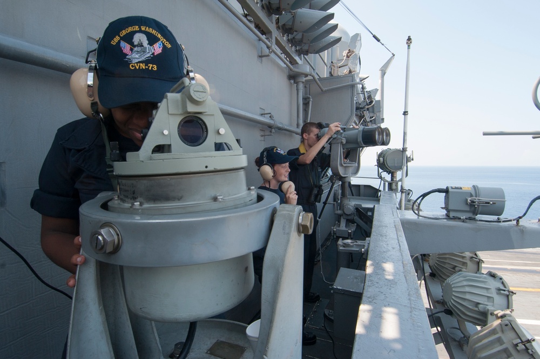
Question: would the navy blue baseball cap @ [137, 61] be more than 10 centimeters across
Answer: yes

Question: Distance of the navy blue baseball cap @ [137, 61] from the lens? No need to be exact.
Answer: The estimated depth of the navy blue baseball cap @ [137, 61] from the camera is 78 centimeters.

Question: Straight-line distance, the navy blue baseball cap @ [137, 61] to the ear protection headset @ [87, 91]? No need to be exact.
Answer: The ear protection headset @ [87, 91] lies at a distance from the navy blue baseball cap @ [137, 61] of about 17 centimeters.

